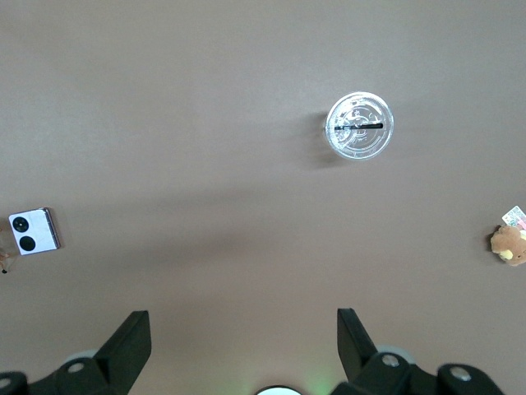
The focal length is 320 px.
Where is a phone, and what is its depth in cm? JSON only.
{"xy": [33, 233], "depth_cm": 62.1}
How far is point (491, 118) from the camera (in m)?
0.583
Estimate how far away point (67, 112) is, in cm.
59.3
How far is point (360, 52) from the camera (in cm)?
56.5
